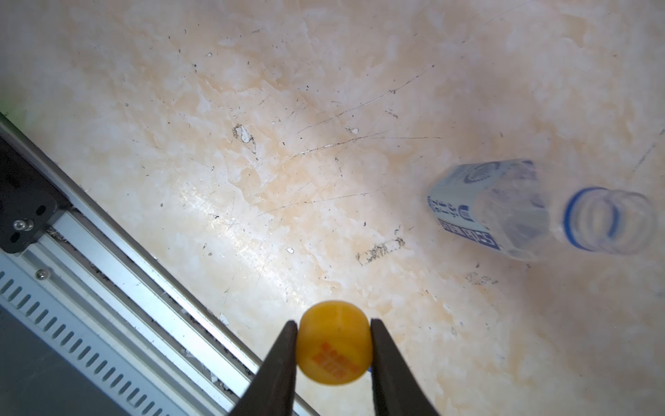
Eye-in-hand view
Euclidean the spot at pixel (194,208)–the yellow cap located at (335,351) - 0.23 m
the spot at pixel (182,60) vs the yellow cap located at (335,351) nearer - the yellow cap located at (335,351)
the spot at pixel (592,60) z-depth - 0.27 m
